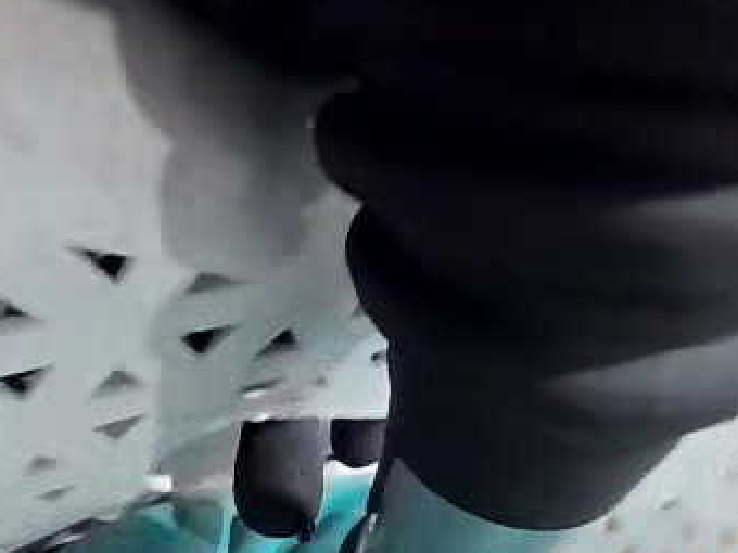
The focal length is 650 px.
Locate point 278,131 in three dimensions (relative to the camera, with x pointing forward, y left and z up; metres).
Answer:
(0.064, 0.009, 0.013)

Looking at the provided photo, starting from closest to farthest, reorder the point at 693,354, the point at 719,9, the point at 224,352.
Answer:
the point at 719,9 → the point at 693,354 → the point at 224,352

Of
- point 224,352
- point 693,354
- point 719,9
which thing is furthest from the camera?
point 224,352

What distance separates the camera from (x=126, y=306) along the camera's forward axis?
0.07m

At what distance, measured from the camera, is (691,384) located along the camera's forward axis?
0.06 m

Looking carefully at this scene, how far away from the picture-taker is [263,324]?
8.8 cm

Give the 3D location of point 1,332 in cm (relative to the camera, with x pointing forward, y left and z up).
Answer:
(6.5, 3.8, -0.6)

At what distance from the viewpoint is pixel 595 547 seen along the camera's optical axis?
182 millimetres

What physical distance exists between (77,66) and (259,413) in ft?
0.25

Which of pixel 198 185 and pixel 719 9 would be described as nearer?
pixel 719 9

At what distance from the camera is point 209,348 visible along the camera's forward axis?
0.09m

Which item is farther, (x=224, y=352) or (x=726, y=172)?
(x=224, y=352)

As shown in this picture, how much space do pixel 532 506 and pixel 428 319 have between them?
2.7 centimetres

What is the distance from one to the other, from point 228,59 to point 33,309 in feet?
0.10

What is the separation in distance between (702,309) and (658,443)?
0.058ft

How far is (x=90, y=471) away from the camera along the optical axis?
10.5 cm

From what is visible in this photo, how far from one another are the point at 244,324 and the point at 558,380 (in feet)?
0.14

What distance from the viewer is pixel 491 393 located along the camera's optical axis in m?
0.06

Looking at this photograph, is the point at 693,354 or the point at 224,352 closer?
the point at 693,354

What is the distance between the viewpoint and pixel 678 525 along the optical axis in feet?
0.57

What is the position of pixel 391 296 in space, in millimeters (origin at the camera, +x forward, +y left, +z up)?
(62, -2, -2)

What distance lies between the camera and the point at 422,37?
1.94 inches
